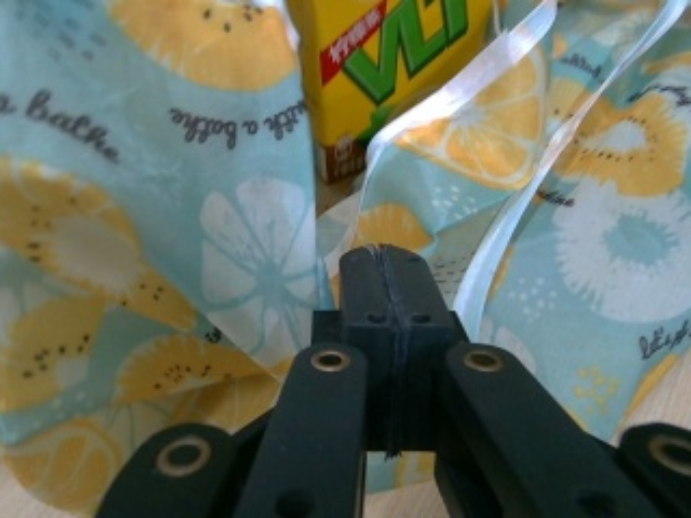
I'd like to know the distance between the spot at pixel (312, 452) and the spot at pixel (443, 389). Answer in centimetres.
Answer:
I'd say 2.7cm.
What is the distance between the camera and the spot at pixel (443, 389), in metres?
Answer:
About 0.074m from the camera.
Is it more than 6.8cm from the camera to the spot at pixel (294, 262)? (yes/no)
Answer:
Yes.
